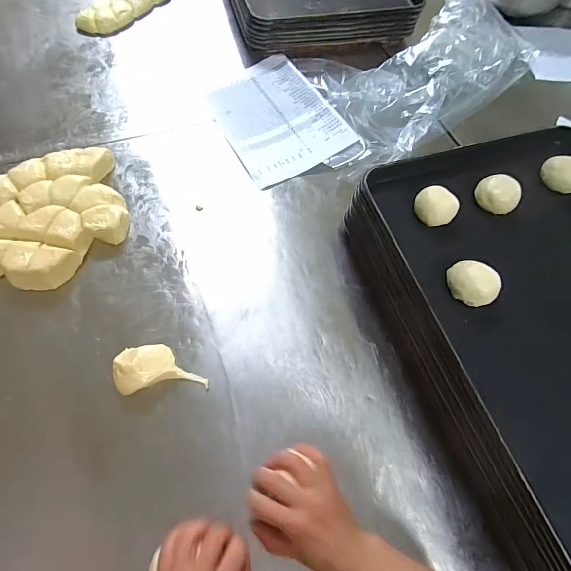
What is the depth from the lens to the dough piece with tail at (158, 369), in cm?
47.8
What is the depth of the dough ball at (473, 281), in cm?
47.2
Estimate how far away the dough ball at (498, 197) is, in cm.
53.0
